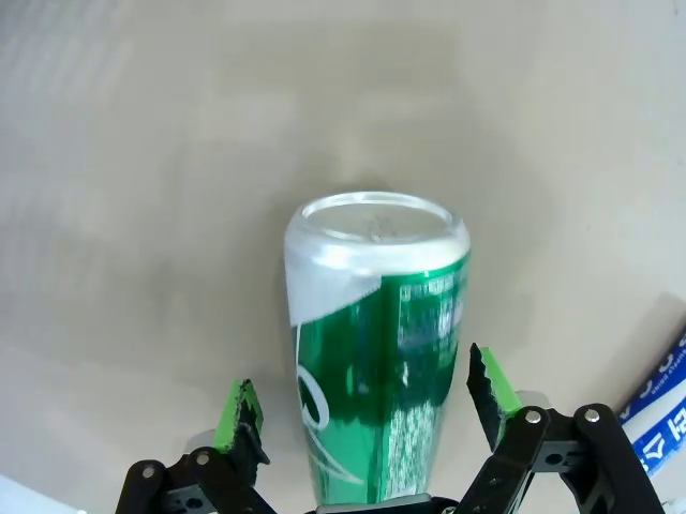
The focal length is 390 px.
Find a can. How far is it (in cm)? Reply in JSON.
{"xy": [377, 261], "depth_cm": 8.5}
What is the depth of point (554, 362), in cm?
17.2
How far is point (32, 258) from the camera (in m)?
0.129
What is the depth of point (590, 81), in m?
0.116
